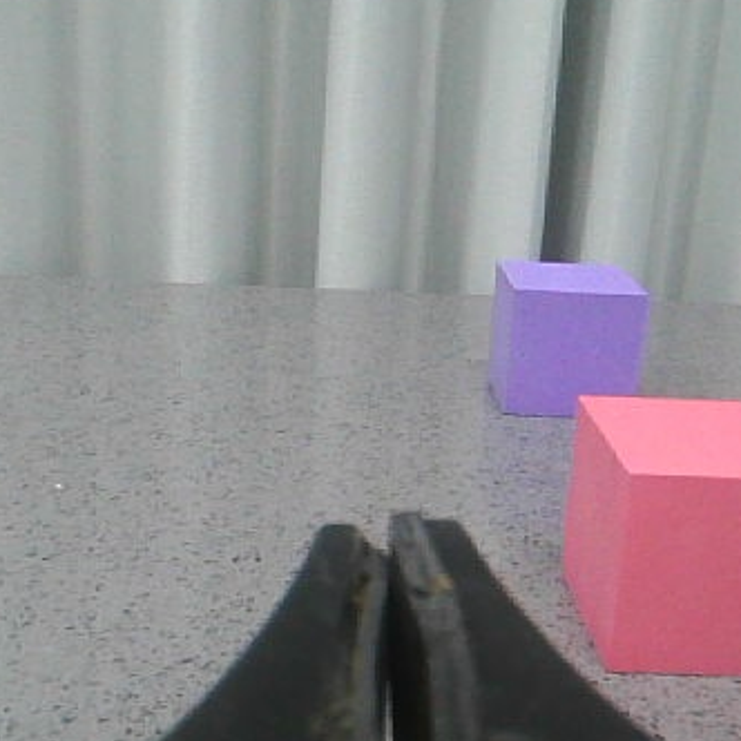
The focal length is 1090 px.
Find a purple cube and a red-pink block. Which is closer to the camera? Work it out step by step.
Purple cube: pixel (568, 322), depth ~ 49.2 cm
Red-pink block: pixel (706, 512), depth ~ 29.4 cm
Comparison: 29.4 < 49.2
Answer: red-pink block
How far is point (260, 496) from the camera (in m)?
0.404
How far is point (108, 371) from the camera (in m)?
0.531
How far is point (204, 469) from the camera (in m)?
0.424
